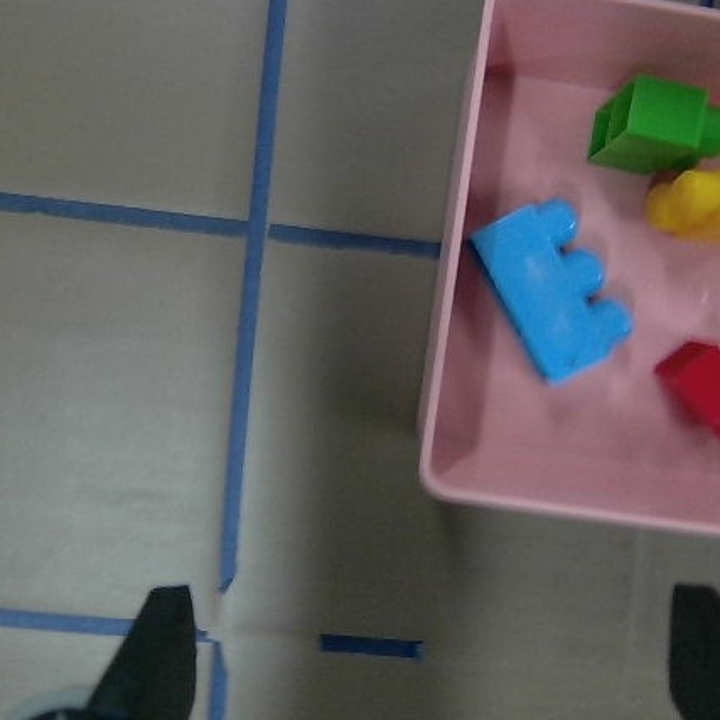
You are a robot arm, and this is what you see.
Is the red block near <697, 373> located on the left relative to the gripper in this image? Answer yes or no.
No.
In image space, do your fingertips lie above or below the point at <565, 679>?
Above.
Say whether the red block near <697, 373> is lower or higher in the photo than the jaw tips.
Higher.
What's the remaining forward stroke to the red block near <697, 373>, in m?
0.267
